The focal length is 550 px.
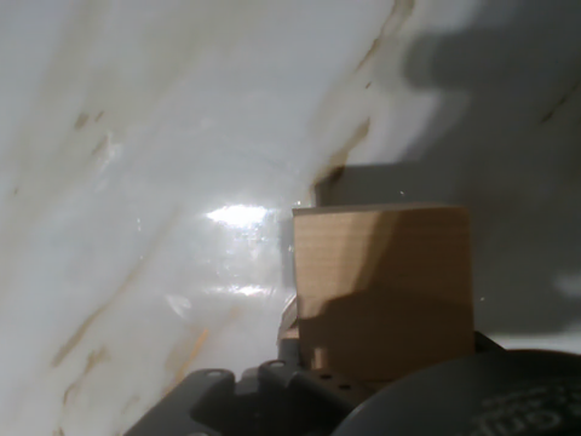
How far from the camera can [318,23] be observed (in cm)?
29.7

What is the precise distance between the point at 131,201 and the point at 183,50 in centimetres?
8.9

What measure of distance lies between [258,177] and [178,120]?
0.178ft

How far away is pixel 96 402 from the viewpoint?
319 mm

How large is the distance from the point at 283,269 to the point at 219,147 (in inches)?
3.05

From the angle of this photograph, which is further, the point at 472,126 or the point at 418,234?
the point at 472,126

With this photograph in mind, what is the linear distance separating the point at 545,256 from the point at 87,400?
27.2 centimetres

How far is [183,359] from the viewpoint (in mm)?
315

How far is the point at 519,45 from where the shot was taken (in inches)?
11.58

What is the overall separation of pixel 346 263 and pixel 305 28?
18.1 cm

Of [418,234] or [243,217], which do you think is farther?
[243,217]

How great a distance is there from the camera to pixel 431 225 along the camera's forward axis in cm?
15.4

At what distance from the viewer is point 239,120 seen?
0.303 m

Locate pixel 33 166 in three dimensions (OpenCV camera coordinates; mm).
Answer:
(-145, -29, 309)

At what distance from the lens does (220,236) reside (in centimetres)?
30.8

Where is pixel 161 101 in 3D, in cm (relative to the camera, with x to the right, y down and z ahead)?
(-7.1, -6.5, 30.3)

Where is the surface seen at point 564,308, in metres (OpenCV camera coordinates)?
(0.151, 0.050, 0.304)

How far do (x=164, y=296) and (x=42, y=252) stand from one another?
0.242 feet

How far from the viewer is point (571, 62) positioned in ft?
0.964

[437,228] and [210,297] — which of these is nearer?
[437,228]

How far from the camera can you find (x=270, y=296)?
0.310 m
